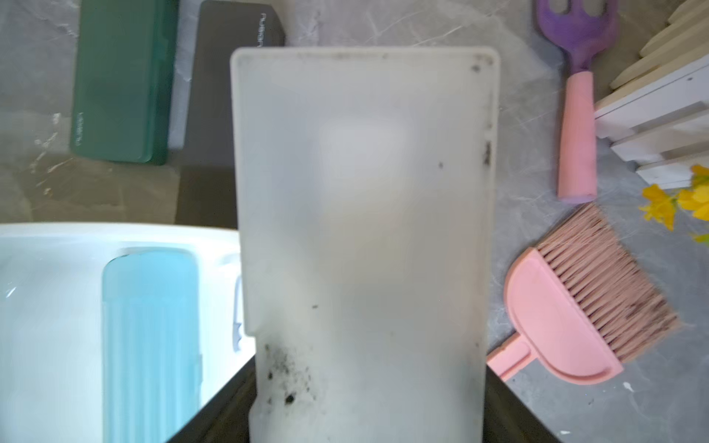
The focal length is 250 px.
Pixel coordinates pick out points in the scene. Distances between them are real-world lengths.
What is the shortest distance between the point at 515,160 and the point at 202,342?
32.6 cm

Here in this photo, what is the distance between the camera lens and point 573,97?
8.38 inches

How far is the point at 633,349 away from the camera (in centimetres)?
21.6

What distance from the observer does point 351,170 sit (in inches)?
2.71

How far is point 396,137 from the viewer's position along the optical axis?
6.8 cm

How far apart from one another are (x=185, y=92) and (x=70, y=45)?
13.0 cm

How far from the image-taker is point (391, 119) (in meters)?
0.067

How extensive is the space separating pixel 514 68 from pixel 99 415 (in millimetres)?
505

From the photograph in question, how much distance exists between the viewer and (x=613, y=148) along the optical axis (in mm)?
221

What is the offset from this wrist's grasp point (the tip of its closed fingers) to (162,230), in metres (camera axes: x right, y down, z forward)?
(-0.127, -0.046, 0.066)

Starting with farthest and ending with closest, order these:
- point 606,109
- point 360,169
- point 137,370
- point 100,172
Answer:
point 100,172, point 137,370, point 606,109, point 360,169

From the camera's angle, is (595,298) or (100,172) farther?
(100,172)

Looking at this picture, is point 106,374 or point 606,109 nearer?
point 606,109

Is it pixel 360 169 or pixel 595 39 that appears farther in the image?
pixel 595 39

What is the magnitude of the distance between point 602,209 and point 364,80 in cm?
27.2

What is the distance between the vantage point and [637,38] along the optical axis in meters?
0.228

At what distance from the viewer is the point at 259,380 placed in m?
0.073

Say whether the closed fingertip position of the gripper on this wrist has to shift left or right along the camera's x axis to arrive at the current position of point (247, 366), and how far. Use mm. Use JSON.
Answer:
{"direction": "left", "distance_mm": 37}

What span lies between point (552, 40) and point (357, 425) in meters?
0.312

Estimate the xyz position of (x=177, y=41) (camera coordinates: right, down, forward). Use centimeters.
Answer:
(-18.1, -16.9, 24.9)

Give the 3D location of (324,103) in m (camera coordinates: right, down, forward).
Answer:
(-0.009, -0.030, 0.067)

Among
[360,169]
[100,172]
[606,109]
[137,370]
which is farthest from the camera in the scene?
[100,172]

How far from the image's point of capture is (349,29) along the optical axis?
0.786 feet

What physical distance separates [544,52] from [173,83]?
359 mm

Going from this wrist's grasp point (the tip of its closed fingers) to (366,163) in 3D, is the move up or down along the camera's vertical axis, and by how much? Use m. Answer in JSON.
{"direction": "up", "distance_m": 0.066}

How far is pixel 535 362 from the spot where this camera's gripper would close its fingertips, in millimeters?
217

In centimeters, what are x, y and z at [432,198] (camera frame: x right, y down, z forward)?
(2.1, -0.6, 6.8)
